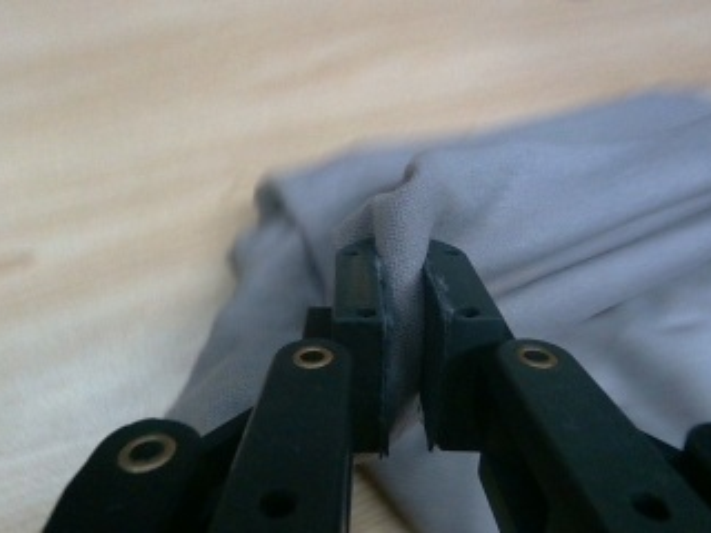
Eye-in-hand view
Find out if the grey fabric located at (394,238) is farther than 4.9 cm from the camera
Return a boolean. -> true
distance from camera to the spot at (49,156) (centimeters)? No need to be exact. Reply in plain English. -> Relative to the camera, the spot at (49,156) sits at a depth of 18 cm.
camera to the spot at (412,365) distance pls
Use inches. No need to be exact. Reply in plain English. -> The camera sees the spot at (412,365) at a depth of 4 in.
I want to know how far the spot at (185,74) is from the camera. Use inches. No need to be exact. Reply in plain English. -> The camera sees the spot at (185,74) at a depth of 8 in.
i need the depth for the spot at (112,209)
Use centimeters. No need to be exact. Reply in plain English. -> The distance from the camera to the spot at (112,209) is 17 cm.
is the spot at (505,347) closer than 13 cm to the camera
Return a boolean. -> true
